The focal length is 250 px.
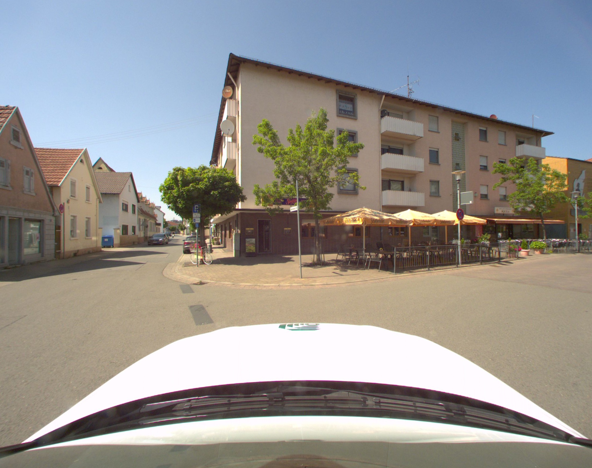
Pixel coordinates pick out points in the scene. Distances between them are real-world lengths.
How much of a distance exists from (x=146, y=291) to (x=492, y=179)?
3001 centimetres

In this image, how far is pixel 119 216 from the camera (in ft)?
91.0

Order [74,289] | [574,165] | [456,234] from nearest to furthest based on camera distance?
[74,289]
[456,234]
[574,165]

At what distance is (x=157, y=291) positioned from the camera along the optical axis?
721 centimetres

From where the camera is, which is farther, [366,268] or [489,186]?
[489,186]

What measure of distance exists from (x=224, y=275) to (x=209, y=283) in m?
1.03

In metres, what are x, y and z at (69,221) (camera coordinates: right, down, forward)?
(-15.38, -0.87, 16.97)

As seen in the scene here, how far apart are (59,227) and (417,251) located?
20.6m

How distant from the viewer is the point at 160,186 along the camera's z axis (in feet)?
40.9

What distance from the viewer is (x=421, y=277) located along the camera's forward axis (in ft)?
29.7

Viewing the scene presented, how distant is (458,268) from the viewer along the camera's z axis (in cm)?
1129

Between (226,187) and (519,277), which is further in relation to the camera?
(226,187)

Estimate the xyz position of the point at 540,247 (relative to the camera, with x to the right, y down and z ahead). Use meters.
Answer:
(16.37, 0.91, 16.79)

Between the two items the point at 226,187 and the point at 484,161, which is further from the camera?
the point at 484,161

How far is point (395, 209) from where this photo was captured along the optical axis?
20.1m

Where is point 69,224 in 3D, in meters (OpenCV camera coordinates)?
(-15.35, -0.66, 16.94)

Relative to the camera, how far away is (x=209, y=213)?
12097 millimetres

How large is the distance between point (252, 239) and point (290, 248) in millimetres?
2747

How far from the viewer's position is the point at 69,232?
17.2m

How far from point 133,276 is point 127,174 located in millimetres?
26838

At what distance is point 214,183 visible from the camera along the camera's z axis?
39.7 feet

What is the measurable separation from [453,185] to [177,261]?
931 inches

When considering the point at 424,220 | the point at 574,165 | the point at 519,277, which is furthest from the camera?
the point at 574,165
